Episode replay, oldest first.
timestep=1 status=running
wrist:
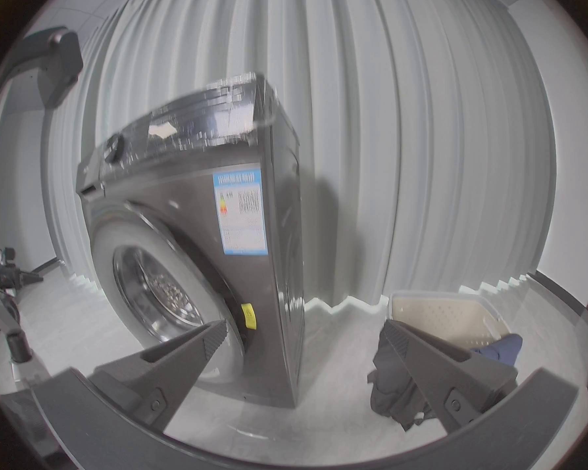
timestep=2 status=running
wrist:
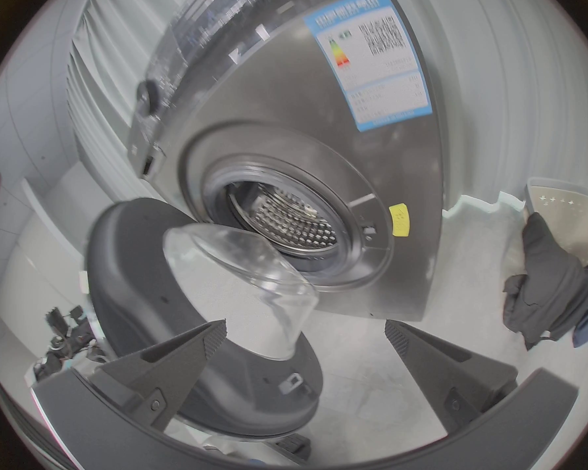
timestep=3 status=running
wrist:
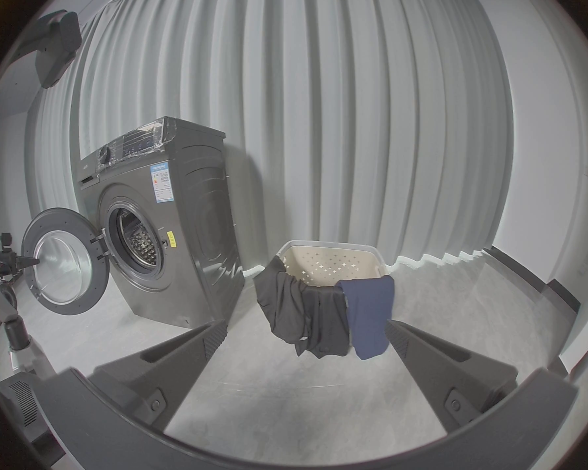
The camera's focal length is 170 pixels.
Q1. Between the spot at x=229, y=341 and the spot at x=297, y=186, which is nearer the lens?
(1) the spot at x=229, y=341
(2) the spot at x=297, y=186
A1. (1)

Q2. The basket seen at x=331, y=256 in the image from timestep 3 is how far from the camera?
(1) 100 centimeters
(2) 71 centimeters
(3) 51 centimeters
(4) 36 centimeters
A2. (2)

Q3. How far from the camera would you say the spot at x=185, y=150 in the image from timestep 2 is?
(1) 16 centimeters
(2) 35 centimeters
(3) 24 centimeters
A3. (3)

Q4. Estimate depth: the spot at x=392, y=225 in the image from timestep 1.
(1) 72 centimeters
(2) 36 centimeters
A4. (1)

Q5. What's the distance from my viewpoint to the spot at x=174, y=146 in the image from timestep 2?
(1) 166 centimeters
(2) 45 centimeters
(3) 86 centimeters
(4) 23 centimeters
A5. (4)

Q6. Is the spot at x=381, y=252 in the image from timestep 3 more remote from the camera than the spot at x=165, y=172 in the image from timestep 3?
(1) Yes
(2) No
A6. (1)

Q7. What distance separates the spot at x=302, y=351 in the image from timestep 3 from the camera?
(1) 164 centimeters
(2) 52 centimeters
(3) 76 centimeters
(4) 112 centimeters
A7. (2)

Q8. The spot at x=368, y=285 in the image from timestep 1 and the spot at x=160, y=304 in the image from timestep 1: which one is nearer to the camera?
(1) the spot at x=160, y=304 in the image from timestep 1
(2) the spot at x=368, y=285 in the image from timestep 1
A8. (1)

